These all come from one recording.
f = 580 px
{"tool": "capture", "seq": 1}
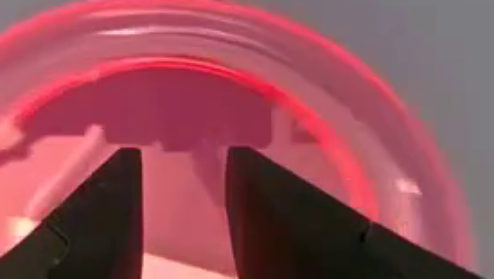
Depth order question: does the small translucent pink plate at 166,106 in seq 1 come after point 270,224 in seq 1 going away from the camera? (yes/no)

yes

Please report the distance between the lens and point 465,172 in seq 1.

~17.3 cm

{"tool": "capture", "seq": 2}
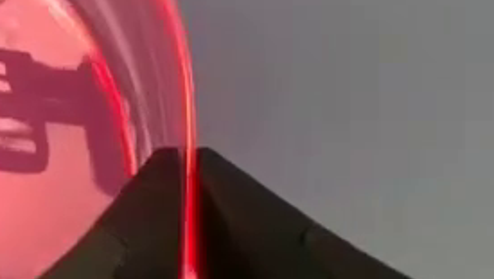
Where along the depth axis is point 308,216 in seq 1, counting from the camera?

~7.9 cm

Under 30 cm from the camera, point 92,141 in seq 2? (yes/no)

yes

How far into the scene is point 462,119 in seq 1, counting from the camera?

~16.8 cm

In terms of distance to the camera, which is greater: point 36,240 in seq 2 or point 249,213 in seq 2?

point 36,240 in seq 2

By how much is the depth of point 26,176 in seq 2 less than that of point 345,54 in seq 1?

3.5 cm

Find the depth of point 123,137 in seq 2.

~12.7 cm

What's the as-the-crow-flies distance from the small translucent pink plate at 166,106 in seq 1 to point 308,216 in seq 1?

~8.9 cm

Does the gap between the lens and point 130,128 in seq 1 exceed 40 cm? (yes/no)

no

